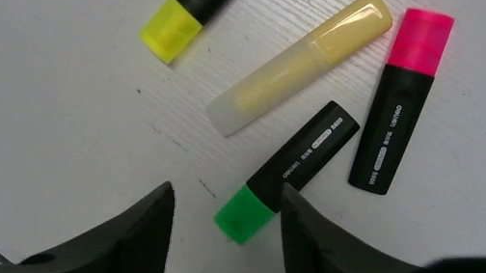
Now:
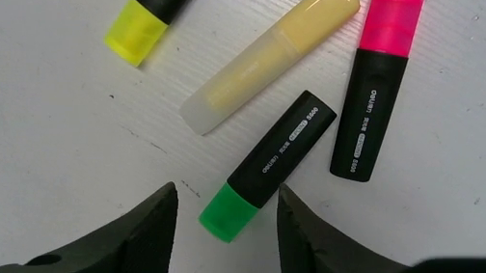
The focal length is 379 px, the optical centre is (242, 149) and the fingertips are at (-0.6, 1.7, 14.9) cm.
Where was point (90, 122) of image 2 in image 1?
[114, 114]
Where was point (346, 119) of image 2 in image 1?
[369, 132]
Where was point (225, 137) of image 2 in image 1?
[246, 140]
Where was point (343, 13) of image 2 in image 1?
[375, 29]
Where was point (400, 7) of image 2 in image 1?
[431, 28]
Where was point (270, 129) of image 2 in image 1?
[293, 136]
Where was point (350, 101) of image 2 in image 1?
[374, 115]
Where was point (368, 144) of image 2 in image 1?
[389, 158]
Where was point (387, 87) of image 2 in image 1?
[411, 104]
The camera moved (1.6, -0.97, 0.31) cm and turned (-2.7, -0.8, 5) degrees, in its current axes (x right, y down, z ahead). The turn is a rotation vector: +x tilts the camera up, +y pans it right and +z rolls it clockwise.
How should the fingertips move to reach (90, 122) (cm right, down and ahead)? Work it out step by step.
In image 1: (114, 114)
Lens distortion: small
With the camera's turn undone = (114, 114) rotated by (2.7, 0.8, -5) degrees = (116, 107)
Shift in x = 116 − 90 = 26 px
Pixels from centre = 116 − 242 = -126 px
Depth = (focal length × move right − pixels from centre × move ahead) / shift = (379 × 1.6 − (-126) × 0.31) / 26 = (606.4 − (-39.06)) / 26 = 645.46 / 26 = 24.8 cm
Right of the camera = (x − centre x) × depth / focal length = (90 − 242) × 24.8 / 379 = -9.9 cm
Down from the camera = (y − centre y) × depth / focal length = (122 − 149) × 24.8 / 379 = -1.8 cm
Offset = (right, down, depth) − fingertips = (-9.9, -1.8, 24.8) − (-0.6, 1.7, 14.9) = (-9.3, -3.5, 9.9) cm
If I closed now, would that point be between the fingertips? no
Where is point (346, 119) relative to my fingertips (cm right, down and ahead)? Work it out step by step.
In image 1: (369, 132)
Lens distortion: small
With the camera's turn undone = (369, 132) rotated by (2.7, 0.8, -5) degrees = (373, 103)
Shift in x = 373 − 346 = 27 px
Pixels from centre = 373 − 242 = 131 px
Depth = (focal length × move right − pixels from centre × move ahead) / shift = (379 × 1.6 − 131 × 0.31) / 27 = (606.4 − 40.61) / 27 = 565.79 / 27 = 21.0 cm
Right of the camera = (x − centre x) × depth / focal length = (346 − 242) × 21.0 / 379 = 5.8 cm
Down from the camera = (y − centre y) × depth / focal length = (119 − 149) × 21.0 / 379 = -1.7 cm
Offset = (right, down, depth) − fingertips = (5.8, -1.7, 21.0) − (-0.6, 1.7, 14.9) = (6.4, -3.4, 6.1) cm
If I closed now, would that point be between the fingertips? no
